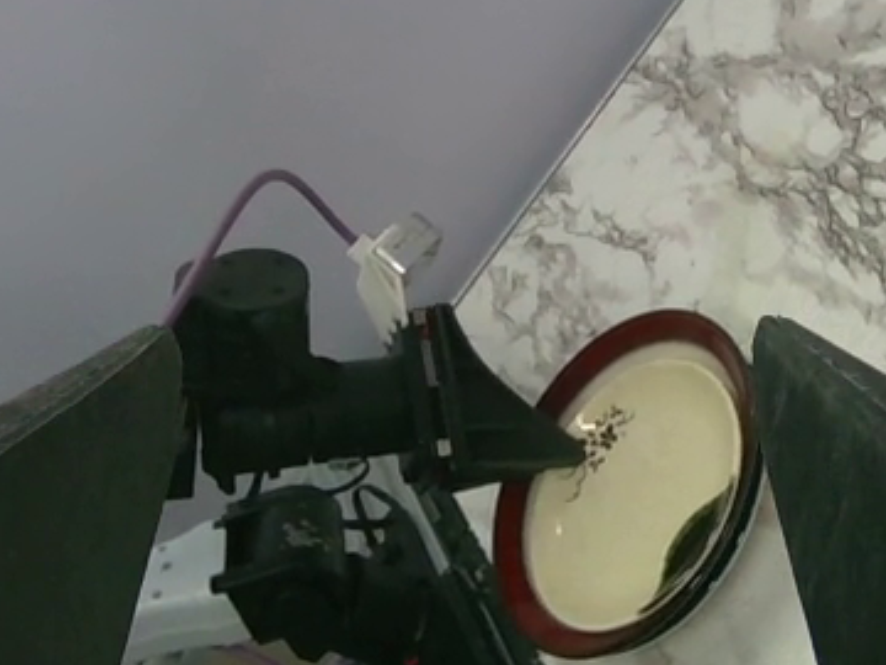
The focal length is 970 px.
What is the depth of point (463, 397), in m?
0.536
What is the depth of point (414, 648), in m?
0.631
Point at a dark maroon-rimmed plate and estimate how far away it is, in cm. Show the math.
Location: (614, 545)
Edges: (562, 655), (706, 318)
Size in pixels = √((706 - 562)² + (655 - 318)²) = 366 px
Actual size ≈ 19.7 cm
Depth = focal length × actual size / size in pixels = 970 × 19.7 / 366 = 52.2 cm
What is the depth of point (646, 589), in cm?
49.8
